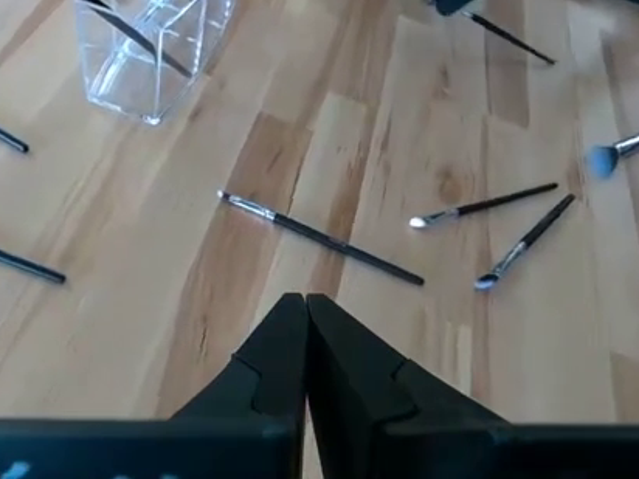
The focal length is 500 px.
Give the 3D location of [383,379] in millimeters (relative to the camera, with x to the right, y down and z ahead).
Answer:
(8, 19, 70)

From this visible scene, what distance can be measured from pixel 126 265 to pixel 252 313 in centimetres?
7.7

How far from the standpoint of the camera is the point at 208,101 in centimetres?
36.1

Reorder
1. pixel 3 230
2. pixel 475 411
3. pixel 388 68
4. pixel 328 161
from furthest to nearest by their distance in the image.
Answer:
pixel 388 68 → pixel 328 161 → pixel 3 230 → pixel 475 411

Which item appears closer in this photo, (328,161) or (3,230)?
(3,230)

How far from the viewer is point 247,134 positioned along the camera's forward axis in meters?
0.354

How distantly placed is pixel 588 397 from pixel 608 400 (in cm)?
1.4

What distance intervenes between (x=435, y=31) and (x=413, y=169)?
189 mm

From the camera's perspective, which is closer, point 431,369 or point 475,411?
point 475,411

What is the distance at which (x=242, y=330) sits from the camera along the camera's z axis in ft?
0.908

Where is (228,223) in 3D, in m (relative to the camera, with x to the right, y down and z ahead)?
(-0.057, -0.010, 0.310)

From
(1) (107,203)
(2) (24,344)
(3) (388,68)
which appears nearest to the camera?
(2) (24,344)

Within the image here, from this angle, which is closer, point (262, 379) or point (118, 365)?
point (262, 379)

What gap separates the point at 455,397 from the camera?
0.067 metres

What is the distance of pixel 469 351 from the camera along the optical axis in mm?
312

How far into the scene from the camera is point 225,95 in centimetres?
36.9

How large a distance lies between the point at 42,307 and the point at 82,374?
0.043 metres

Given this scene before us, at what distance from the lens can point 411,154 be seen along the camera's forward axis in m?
0.390

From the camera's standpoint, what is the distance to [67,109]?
32.1 cm

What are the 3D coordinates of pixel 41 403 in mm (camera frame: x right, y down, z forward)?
(-133, 79, 227)

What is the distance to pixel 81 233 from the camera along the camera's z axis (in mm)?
278

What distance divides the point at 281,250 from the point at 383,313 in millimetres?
73

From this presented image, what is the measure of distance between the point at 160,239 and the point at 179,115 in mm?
104
